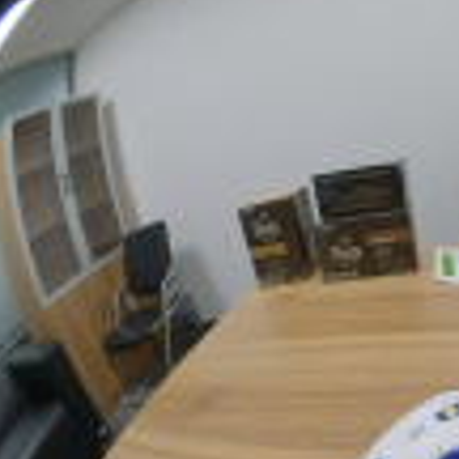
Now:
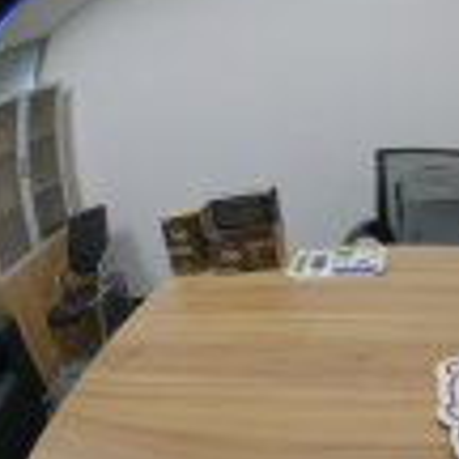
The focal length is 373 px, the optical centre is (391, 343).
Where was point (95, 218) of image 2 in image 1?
[154, 236]
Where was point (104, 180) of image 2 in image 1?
[160, 195]
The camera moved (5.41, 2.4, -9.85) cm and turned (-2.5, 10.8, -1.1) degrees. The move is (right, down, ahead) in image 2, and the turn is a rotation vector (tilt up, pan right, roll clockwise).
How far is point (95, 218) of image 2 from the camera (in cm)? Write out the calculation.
Match in image 1: (154, 236)
Lens distortion: too large to triangulate
Depth by eye ≈ 167.4 cm
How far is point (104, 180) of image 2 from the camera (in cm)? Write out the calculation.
Match in image 1: (160, 195)
Lens distortion: too large to triangulate
Depth by eye ≈ 178.2 cm
